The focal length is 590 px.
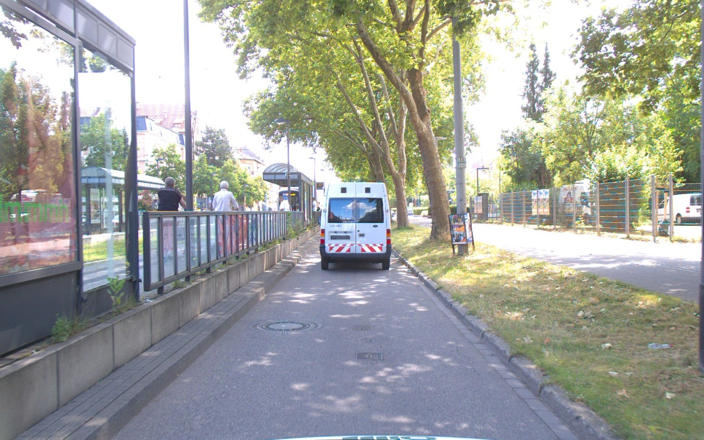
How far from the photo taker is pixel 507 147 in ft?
138

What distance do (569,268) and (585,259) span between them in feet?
7.00

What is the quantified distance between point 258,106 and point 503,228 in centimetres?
2403

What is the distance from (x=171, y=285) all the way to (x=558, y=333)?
4.85 m

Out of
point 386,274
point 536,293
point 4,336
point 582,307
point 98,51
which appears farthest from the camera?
point 386,274

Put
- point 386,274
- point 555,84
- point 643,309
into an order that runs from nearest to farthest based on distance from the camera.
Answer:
point 643,309, point 386,274, point 555,84

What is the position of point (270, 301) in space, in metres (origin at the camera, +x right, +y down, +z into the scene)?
(-1.53, 1.42, 10.42)

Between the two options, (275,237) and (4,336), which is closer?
(4,336)

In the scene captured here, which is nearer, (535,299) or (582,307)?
(582,307)

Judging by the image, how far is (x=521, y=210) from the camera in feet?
110

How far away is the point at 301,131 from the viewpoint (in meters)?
43.0

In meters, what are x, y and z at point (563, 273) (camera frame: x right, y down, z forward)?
(3.98, 1.06, 11.46)

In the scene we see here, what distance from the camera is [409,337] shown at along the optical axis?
7.38 m

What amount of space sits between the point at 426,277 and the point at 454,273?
644 mm

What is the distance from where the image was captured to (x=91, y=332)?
4.87m

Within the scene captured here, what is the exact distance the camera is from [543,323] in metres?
7.56

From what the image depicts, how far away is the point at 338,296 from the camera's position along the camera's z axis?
11.0 m

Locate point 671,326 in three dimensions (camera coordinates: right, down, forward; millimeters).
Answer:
(3629, 1219, 6853)

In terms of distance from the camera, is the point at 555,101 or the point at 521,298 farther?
the point at 555,101

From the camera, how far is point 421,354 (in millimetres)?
6517

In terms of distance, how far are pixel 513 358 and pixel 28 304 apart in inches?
182

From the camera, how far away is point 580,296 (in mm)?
9398

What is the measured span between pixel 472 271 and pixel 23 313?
10783 mm
